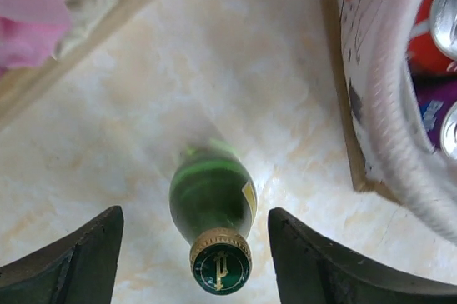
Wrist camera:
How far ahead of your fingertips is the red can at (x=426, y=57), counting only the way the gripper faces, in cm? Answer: 10 centimeters
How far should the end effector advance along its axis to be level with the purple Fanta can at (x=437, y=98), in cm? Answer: 9 centimeters
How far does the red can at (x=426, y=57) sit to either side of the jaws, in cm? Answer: Right 14 centimeters
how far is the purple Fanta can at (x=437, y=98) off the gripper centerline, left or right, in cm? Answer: Right 15 centimeters
